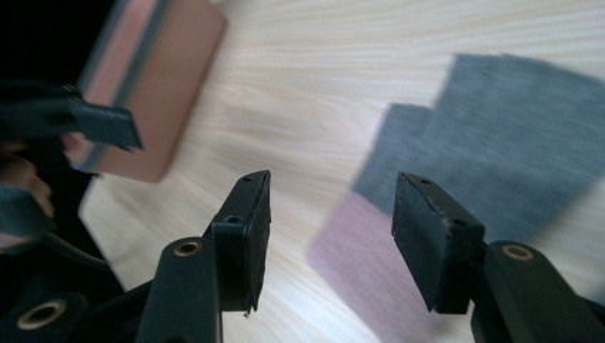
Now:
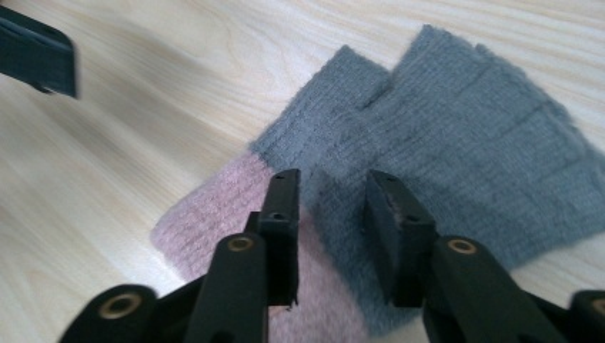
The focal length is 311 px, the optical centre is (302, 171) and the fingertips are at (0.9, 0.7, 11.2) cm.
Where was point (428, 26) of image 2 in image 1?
[454, 56]
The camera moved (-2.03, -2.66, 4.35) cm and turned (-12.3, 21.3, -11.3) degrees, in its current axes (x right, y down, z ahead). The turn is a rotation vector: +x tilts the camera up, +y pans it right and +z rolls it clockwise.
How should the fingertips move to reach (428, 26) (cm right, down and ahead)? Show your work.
Same point in image 1: (454, 56)
Lens distortion: small
With the camera's turn undone = (454, 56) rotated by (12.3, -21.3, 11.3) degrees = (360, 13)
Disparity in x = 360 − 428 = -68 px
Pixels from centre = 360 − 302 = 58 px
Depth = (focal length × move right − pixels from centre × move ahead) / disparity = (311 × (-2.03) − 58 × 4.35) / (-68) = (-631.33 − 252.3) / (-68) = -883.63 / (-68) = 13.0 cm
Right of the camera = (x − centre x) × depth / focal length = (428 − 302) × 13.0 / 311 = 5.3 cm
Down from the camera = (y − centre y) × depth / focal length = (26 − 171) × 13.0 / 311 = -6.1 cm
Offset = (right, down, depth) − fingertips = (5.3, -6.1, 13.0) − (0.9, 0.7, 11.2) = (4.4, -6.8, 1.8) cm
Is that point where the fingertips would close? no
